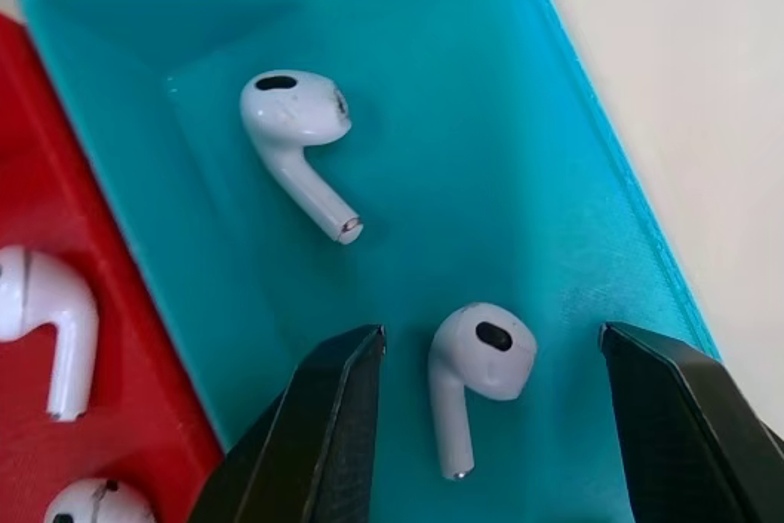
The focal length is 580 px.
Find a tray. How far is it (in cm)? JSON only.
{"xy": [482, 168], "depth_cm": 11.1}
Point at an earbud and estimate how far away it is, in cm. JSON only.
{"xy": [37, 291], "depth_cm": 10.3}
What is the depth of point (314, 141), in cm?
10.4
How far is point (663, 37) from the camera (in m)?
0.112
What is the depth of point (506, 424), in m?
0.110
